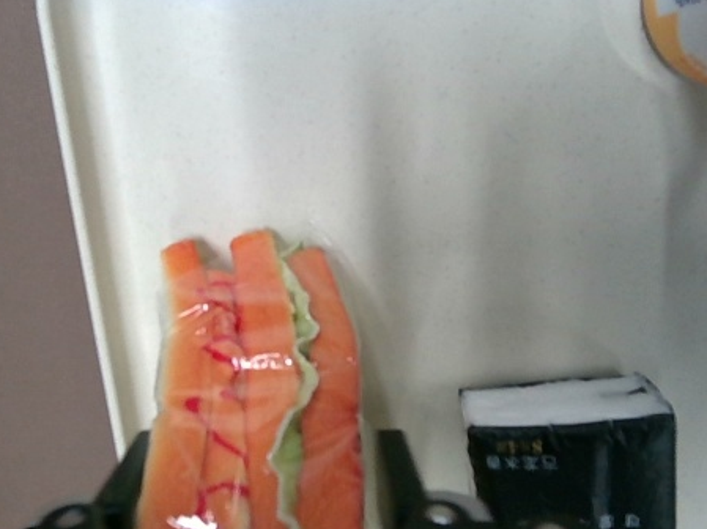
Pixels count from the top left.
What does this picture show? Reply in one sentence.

It shows a wrapped sandwich between a gripper's jaws on a white surface, with a black and white packet nearby.

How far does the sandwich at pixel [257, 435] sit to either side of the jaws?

For the sandwich at pixel [257, 435]: 0.2 cm to the left.

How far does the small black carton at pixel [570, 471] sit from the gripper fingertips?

Approximately 7.7 cm.

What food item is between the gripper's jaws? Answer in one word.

Sandwich

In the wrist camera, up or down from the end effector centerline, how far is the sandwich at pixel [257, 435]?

It's 1.8 cm up.

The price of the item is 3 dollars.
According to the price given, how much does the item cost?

The item costs 3 dollars.

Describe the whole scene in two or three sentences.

A plastic-wrapped sandwich with green lettuce and red sauce lies on a white speckled surface, between the dark jaws of a gripper. To its right is a black and white packet with printed characters, and part of a round orange and white object shows in the top right corner. A brownish-grey area runs along the left side.

